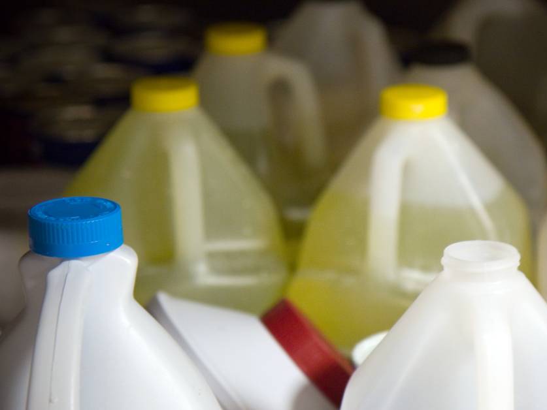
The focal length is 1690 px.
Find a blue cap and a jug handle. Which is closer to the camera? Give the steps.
Blue cap: at (74, 226), depth ~ 82.9 cm
Jug handle: at (185, 194), depth ~ 107.8 cm
Compare the depths: 82.9 < 107.8
Closer: blue cap
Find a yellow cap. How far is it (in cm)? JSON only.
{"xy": [413, 102], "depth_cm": 105.6}
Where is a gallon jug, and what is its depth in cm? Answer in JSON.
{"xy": [400, 217], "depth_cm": 106.9}
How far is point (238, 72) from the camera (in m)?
1.22
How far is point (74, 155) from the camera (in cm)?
129.4
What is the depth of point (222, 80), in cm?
121.9
